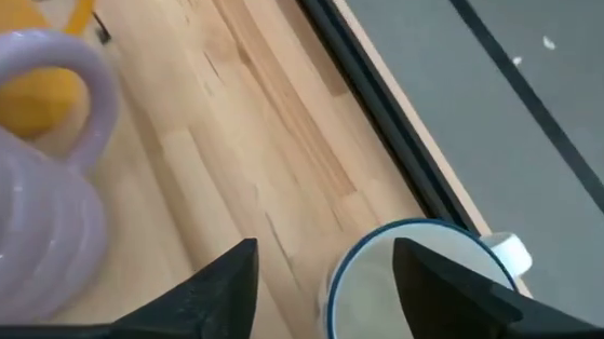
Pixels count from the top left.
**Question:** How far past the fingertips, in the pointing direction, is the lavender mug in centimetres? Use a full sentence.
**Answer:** In the gripper's forward direction, the gap from the tips to the lavender mug measures 2.5 centimetres.

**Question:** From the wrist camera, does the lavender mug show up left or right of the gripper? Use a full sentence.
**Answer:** With the gripper as reference, the lavender mug sits to the left.

